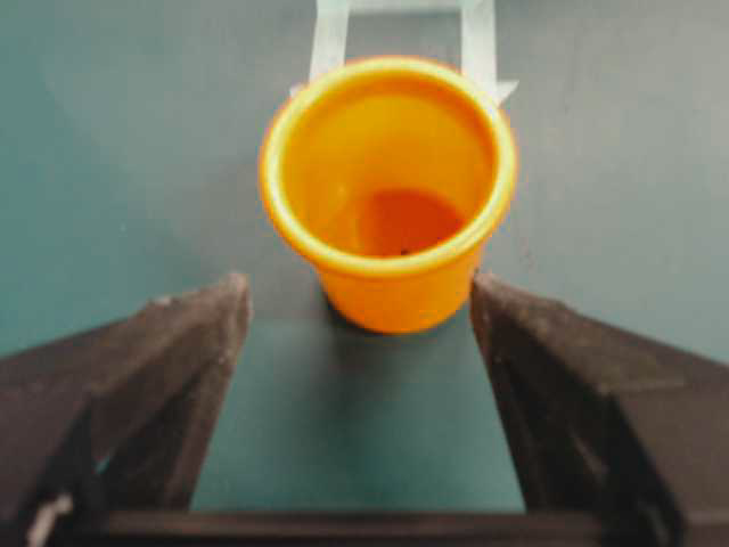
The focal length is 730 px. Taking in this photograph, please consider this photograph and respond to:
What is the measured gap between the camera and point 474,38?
0.24 m

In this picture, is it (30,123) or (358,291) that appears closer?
(358,291)

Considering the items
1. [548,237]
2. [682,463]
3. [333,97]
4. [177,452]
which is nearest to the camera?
[682,463]

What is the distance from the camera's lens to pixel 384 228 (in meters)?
0.19

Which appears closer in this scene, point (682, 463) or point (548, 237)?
point (682, 463)

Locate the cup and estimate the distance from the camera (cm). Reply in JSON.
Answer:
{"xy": [387, 188], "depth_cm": 18.4}

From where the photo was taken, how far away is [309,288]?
204 mm

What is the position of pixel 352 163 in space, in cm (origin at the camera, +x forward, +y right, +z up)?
(17.4, 0.0, 2.5)

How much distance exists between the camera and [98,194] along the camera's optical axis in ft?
0.74

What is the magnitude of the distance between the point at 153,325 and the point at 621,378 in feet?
0.23

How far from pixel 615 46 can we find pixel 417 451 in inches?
5.90

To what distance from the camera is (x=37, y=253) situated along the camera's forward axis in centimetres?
21.9

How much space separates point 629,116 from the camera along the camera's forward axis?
22.2cm

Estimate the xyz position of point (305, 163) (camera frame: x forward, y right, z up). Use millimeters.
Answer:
(161, -10, 23)

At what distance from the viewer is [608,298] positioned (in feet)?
0.64

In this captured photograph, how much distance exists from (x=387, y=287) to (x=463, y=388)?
56mm

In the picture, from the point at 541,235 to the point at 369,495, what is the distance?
8.7 centimetres

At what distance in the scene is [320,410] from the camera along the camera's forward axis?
0.610 ft
